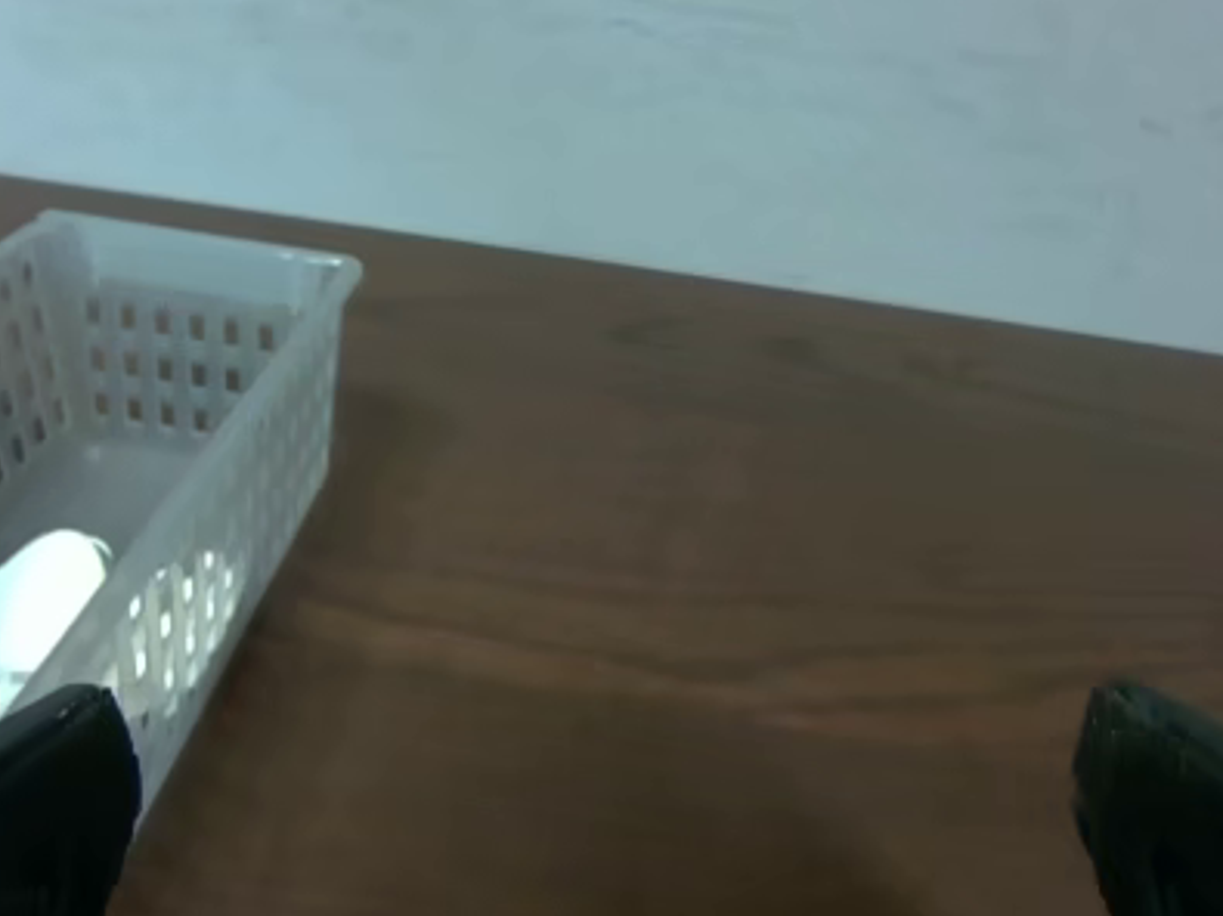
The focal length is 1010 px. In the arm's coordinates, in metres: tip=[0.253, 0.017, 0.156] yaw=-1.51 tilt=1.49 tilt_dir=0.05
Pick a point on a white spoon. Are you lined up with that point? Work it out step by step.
White spoon: pixel (41, 589)
Going straight down, the gripper lands: below the picture
Error right in the picture ~ -0.150 m
Error up in the picture ~ 0.165 m
Picture right, in the arm's axes = (cos(yaw), sin(yaw)) = (cos(-1.51), sin(-1.51)) = (0.061, -0.998)
Picture up, in the arm's axes = (-sin(yaw), cos(yaw)) = (0.998, 0.061)
Move = error right * picture right + error up * picture up = -0.150 * (0.061, -0.998) + 0.165 * (0.998, 0.061) = (0.156, 0.160) m
New position = tip + move = (0.253, 0.017) + (0.156, 0.160) = (0.409, 0.177) m
Distance to move = sqrt(0.156**2 + 0.160**2) = 0.223 m
Lined up (within 0.02 m)? 0.223 >= 0.02, so no
